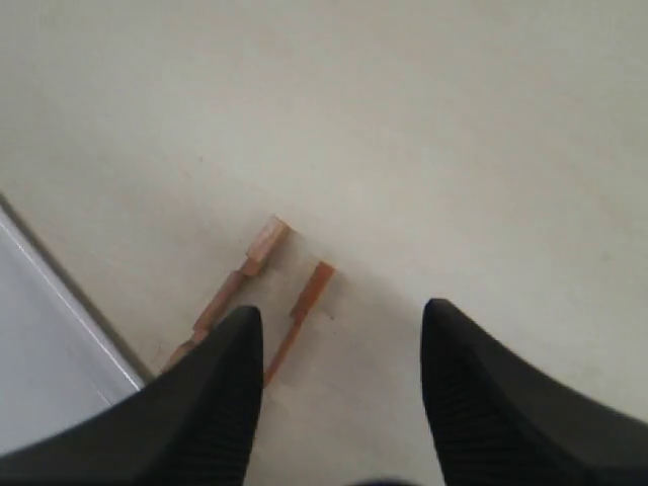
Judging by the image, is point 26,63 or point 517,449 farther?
point 26,63

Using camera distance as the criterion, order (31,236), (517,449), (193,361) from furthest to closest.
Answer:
(31,236) → (193,361) → (517,449)

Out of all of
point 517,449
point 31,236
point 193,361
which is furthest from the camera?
point 31,236

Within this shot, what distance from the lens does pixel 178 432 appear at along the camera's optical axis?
0.064 m

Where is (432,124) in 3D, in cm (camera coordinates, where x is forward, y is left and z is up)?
(21.2, -4.7, 4.2)

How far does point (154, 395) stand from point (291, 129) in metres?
0.150

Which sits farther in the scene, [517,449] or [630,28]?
[630,28]

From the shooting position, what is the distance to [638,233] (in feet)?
0.691

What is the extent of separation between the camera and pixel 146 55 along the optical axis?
0.693 ft

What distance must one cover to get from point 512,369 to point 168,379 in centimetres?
5.7

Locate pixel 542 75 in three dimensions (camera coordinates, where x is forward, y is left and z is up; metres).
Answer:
(0.217, -0.094, 0.063)

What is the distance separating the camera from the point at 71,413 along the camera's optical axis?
195 mm

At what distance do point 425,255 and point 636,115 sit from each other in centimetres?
11.0

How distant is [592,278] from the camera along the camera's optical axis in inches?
8.19

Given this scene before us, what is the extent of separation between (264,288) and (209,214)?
0.038 meters

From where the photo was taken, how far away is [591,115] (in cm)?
21.5

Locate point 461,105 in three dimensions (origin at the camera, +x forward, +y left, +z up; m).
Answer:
(0.214, -0.059, 0.050)

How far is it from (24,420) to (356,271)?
0.141 m

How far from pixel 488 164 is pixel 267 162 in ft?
0.305

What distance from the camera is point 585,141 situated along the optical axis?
0.214 m

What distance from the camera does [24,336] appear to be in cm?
19.7

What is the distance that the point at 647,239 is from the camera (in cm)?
21.0
